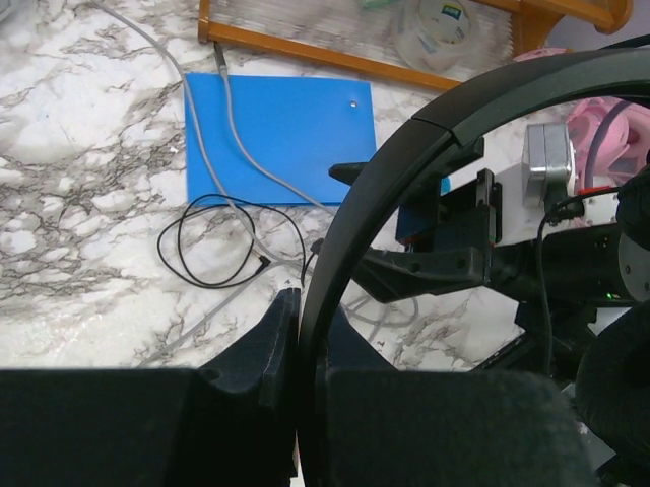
<question>Say whether point (149, 337) is located less than 20 cm from the camera that shot this.</question>
<answer>No.</answer>
<question>I'm trying to figure out how much farther back point (360, 289) is than point (577, 255). Any idea? Tell me briefly.</question>
<answer>About 20.7 cm.</answer>
<question>By how much does the camera's distance to point (290, 69) exceed its distance to point (539, 187)? Tell me briefly.</question>
<answer>26.1 cm more distance.</answer>
<question>What's the distance from my viewpoint to point (581, 278)? Tell me briefly.</question>
<answer>Roughly 28.2 cm from the viewpoint.</answer>
<question>How far is point (472, 365) from where the picture was taken? Answer in a sentence.</question>
<answer>It's 52.5 cm away.</answer>
<question>Could you work out the distance between point (539, 187) and point (149, 337)? Tell me briefly.</question>
<answer>Straight line: 37.5 cm.</answer>
<question>need distance point (290, 69) to point (577, 255)
Answer in a sentence.</question>
<answer>It's about 39.3 cm.</answer>
